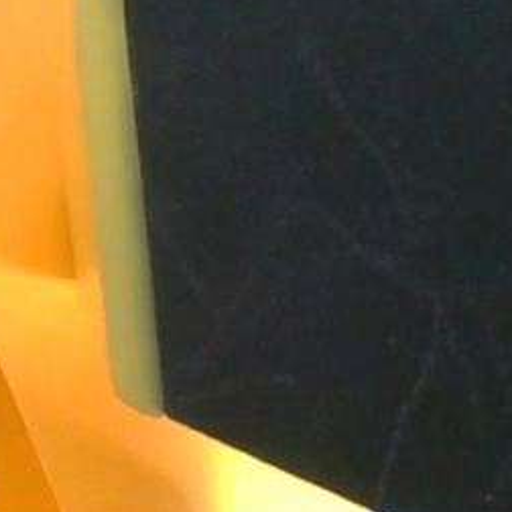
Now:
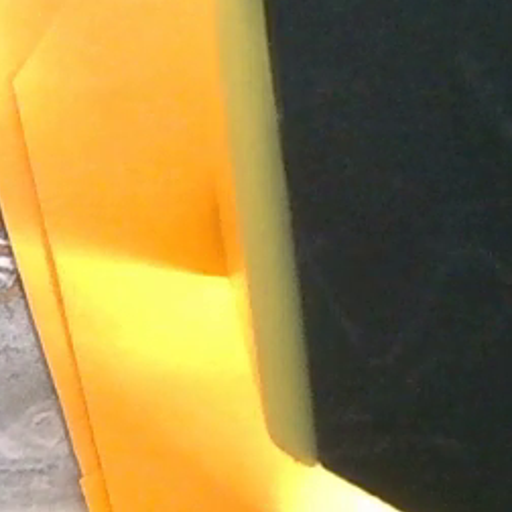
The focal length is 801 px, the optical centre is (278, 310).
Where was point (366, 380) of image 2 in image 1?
moved
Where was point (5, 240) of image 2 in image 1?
out of view
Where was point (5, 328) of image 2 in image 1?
out of view
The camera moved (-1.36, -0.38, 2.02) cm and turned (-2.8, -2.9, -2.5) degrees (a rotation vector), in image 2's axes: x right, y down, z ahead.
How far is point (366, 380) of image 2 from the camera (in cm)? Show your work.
Match in image 1: it moved, so can't triangulate
Depth by eye ≈ 4.9 cm
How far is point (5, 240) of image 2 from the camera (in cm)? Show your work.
Match in image 1: out of view, so can't triangulate
Depth by eye ≈ 8.0 cm
